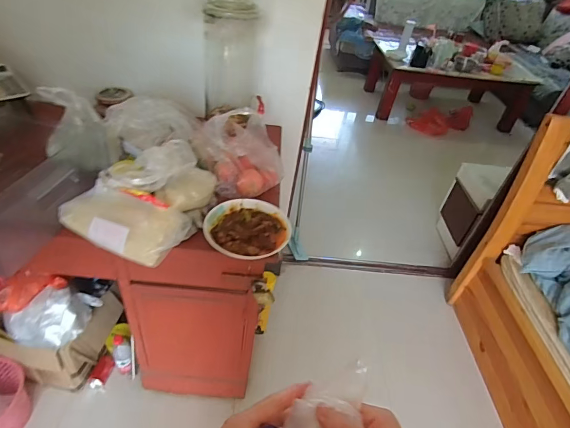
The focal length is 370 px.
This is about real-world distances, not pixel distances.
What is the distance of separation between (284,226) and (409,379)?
1268mm

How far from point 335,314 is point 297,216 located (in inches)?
21.68

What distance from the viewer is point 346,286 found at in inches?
77.66

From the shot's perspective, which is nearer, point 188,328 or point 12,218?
point 12,218

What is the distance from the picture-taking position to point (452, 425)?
163.0 cm

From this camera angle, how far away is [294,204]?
6.320 feet

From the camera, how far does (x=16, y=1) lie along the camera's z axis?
4.534 feet

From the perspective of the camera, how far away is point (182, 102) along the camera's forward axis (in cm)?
148.9

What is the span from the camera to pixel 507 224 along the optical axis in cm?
166.6

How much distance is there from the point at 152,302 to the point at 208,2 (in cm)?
85.9

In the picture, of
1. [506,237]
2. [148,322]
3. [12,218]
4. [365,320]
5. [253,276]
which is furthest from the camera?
[365,320]

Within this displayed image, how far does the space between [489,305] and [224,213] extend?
139.8 cm

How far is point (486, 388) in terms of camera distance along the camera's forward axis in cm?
163.2

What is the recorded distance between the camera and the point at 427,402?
169.3 cm

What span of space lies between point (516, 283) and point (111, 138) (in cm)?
165.0

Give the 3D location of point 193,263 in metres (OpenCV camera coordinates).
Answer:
(-0.232, 0.125, 0.913)

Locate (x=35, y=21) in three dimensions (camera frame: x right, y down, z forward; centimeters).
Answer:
(-102.0, -78.7, 144.6)

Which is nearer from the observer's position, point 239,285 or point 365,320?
point 239,285

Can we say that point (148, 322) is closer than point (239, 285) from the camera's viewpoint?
No

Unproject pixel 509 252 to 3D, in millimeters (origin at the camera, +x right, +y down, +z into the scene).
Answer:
(991, 172, 1682)

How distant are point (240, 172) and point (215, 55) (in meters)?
0.45

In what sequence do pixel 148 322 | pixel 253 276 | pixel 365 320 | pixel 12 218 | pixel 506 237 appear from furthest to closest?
pixel 365 320 > pixel 506 237 > pixel 148 322 > pixel 253 276 > pixel 12 218

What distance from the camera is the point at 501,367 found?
1.59 m
